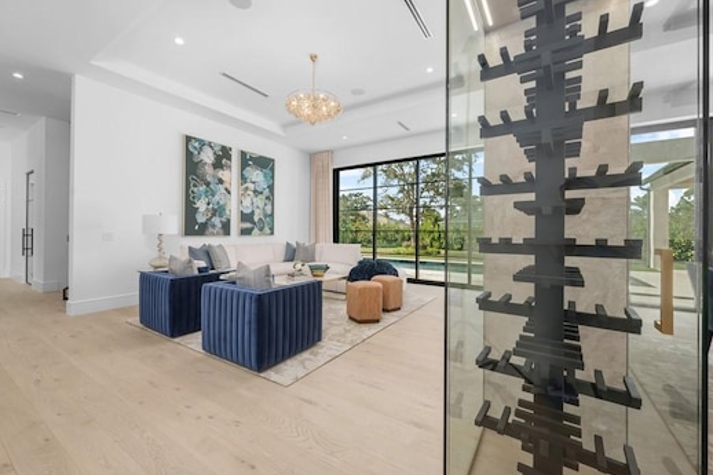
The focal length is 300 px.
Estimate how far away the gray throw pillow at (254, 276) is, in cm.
263.5
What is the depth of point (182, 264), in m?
3.407
